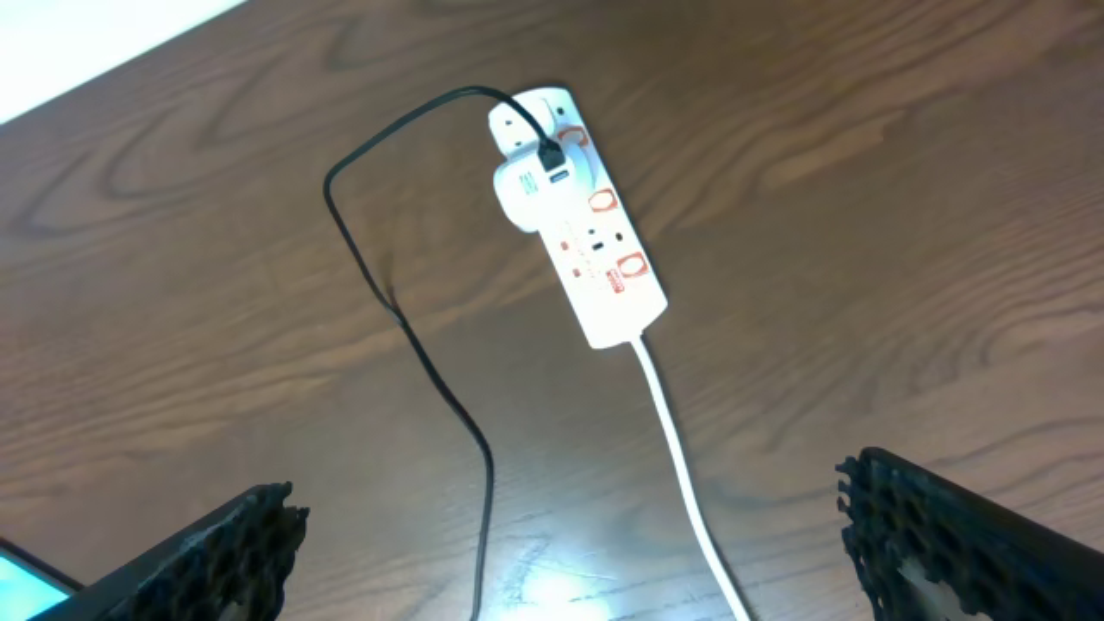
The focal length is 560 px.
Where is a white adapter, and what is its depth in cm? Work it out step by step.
Position in the image: (561, 204)
Endpoints: (520, 115), (627, 342)
Size in pixels = sqrt((627 - 520)^2 + (342 - 115)^2) = 251 px
Actual size ≈ 18.9 cm
Distance = focal length * actual size / size in pixels = 560 * 18.9 / 251 = 42.2 cm
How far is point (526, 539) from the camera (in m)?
0.429
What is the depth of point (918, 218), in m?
0.411
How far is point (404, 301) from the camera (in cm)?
45.7
